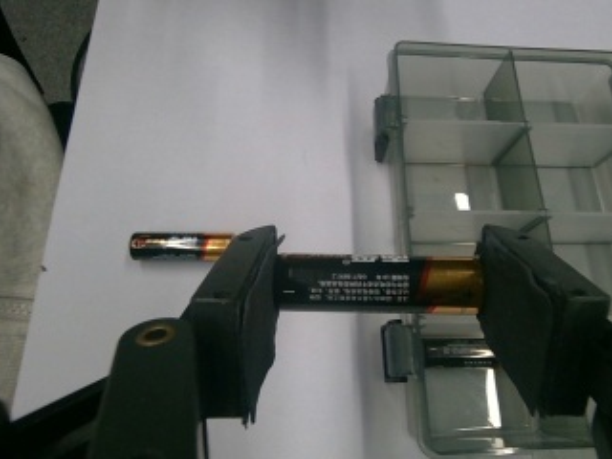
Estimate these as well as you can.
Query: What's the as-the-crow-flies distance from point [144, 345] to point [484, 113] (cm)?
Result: 24.3
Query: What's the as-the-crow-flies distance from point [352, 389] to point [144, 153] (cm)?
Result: 16.9
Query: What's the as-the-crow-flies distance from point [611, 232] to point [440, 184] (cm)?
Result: 9.0
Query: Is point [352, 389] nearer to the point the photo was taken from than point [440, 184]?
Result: Yep.
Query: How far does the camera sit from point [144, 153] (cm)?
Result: 24.1
